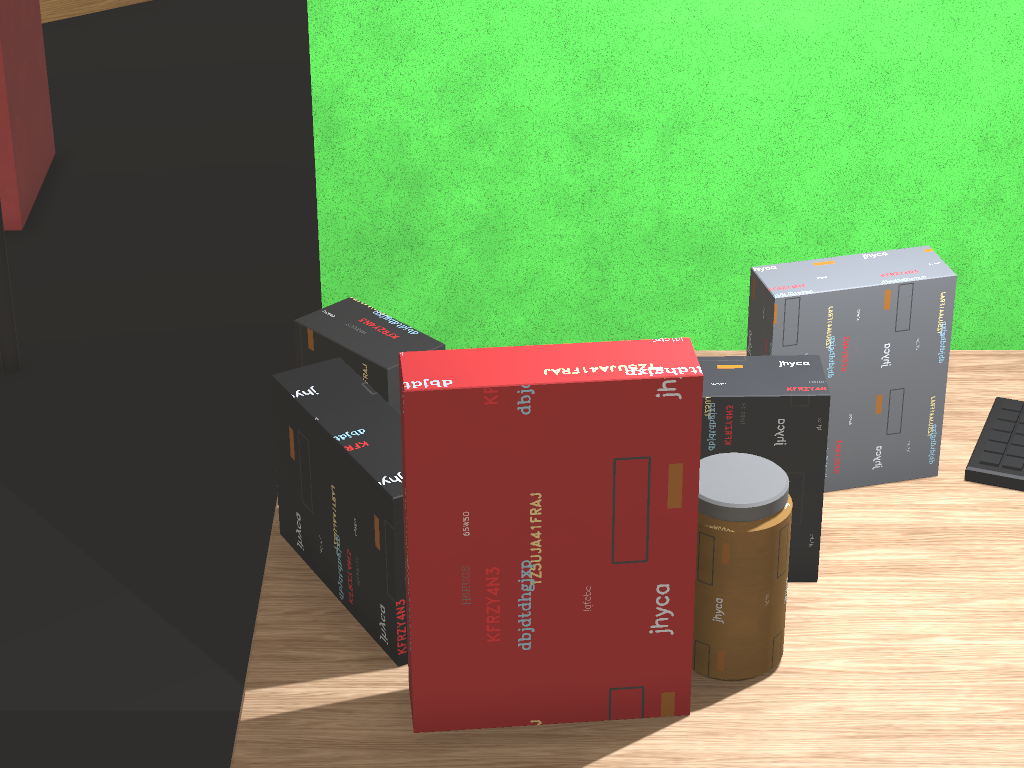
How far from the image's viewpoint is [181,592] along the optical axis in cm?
314.3

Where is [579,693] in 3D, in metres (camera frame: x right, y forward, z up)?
(0.048, 1.692, -0.219)

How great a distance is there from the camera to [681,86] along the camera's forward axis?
7.851 feet

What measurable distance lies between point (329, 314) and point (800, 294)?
44.6 centimetres

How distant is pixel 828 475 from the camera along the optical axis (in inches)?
77.44

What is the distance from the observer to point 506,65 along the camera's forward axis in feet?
7.819

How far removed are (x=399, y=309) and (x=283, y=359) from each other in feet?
3.968

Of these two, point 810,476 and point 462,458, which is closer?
point 462,458

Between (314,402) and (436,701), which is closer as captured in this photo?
(436,701)

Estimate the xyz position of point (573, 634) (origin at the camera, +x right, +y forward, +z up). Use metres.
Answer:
(0.043, 1.666, -0.175)

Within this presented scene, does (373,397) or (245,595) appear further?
(245,595)

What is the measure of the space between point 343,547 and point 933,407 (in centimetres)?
51.0

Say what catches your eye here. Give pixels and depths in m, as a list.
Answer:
- box [550, 531]: 1.623 m

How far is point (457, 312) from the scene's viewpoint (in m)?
2.519

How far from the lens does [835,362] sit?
1915 millimetres

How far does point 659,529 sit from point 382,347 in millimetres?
483

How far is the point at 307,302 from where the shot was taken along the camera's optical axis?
12.702 ft

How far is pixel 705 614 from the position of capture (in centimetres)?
171.9
